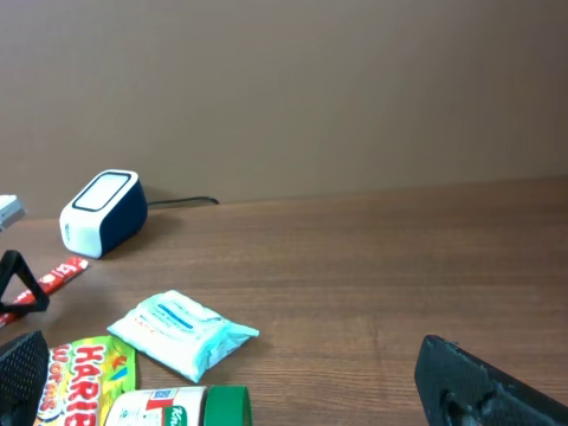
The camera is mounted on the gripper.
- the jar at <197, 406> alignment move from the tool axis (inches): left by 0.8; down by 4.9
- the wipes packet at <176, 330> lateral side relative to the gripper: left
- gripper approach distance the jar at <197, 406> (inches): 3.3
- fingers to the wipes packet at <176, 330> forward along the approach axis (inches): 7.7
